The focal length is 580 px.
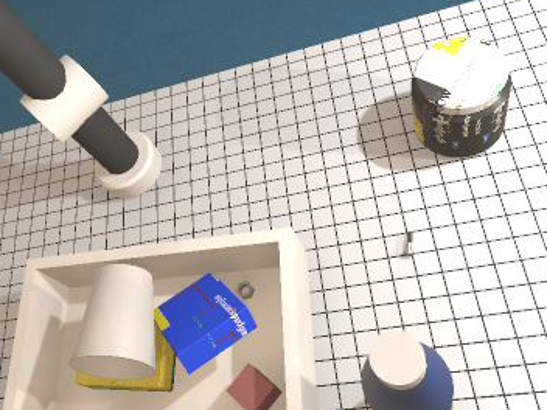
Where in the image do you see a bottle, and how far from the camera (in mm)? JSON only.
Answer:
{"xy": [409, 398], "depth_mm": 378}

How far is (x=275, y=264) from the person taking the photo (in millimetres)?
619

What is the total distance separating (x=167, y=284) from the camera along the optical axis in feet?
2.13

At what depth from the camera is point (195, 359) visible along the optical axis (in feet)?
1.71

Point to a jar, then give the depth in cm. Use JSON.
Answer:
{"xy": [460, 97], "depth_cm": 55.2}

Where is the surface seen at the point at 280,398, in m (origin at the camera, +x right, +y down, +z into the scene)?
(0.005, 0.186, 0.570)

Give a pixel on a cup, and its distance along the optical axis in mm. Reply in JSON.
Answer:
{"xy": [117, 326], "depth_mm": 514}

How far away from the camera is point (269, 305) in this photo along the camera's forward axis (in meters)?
0.61

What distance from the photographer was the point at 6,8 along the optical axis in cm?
49.4

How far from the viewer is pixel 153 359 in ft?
1.73

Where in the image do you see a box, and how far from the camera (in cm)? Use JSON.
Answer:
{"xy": [202, 322], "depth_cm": 53.5}

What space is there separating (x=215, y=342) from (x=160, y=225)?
20.5 cm

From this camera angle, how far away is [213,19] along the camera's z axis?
170.3 centimetres

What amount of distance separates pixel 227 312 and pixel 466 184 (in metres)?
0.28

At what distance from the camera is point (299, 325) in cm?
53.0

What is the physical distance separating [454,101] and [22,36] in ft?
1.31

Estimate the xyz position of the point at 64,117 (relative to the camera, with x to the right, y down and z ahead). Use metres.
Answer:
(-0.211, -0.088, 0.560)

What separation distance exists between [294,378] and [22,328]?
29.3cm
